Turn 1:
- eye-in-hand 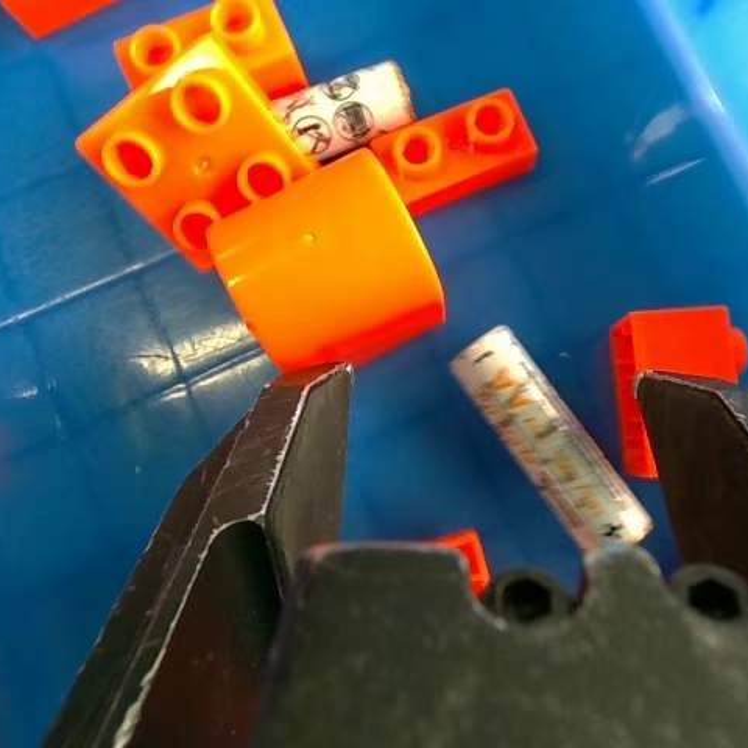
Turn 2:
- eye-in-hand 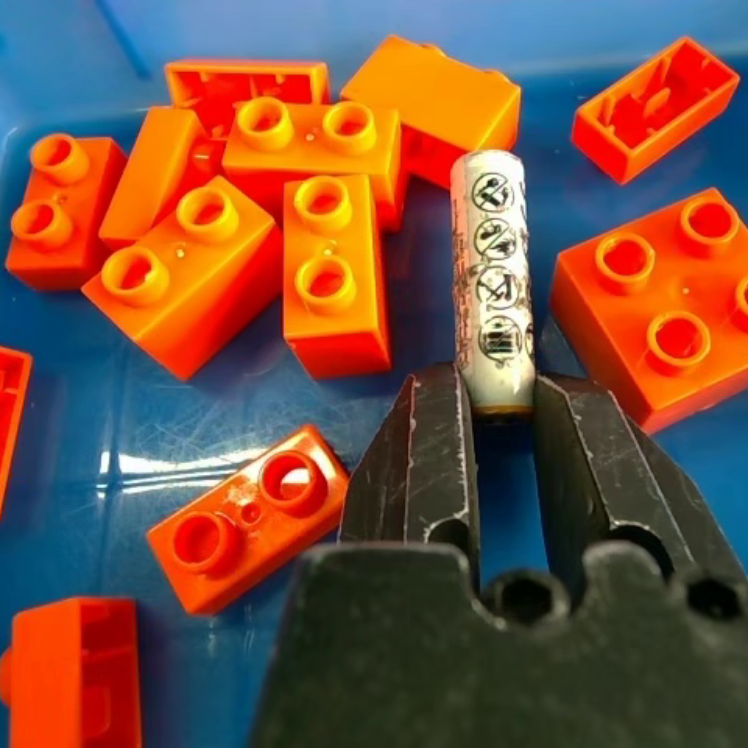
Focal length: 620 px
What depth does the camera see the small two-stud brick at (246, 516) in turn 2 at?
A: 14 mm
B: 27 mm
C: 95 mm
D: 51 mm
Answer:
C: 95 mm
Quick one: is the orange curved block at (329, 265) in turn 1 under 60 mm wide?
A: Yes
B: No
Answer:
A: Yes
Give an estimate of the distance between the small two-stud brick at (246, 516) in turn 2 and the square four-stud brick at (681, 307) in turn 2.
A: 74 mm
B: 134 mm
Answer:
A: 74 mm
